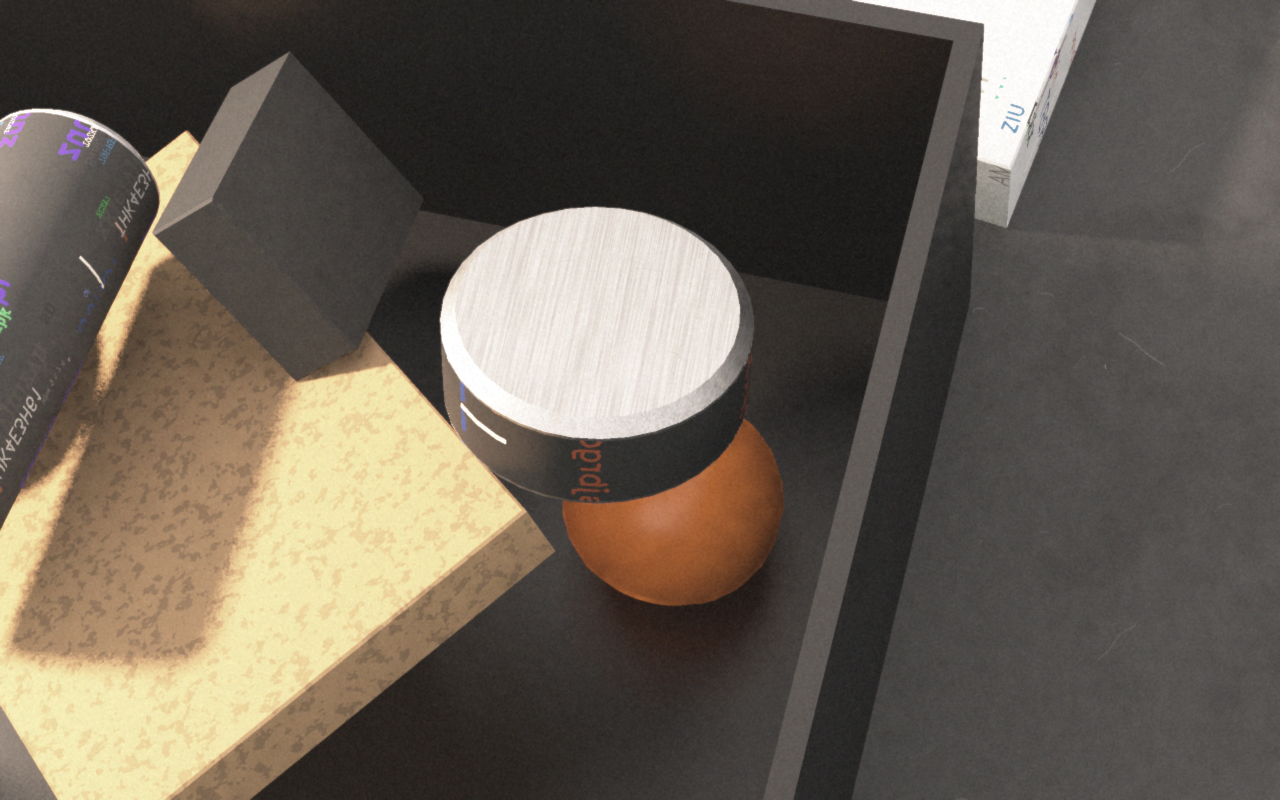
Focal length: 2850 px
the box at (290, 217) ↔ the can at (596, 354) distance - 0.106 meters
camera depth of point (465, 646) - 0.902 meters
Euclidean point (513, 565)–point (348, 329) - 0.091 meters
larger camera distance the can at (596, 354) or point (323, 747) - point (323, 747)
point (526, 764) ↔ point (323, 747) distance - 0.064 meters
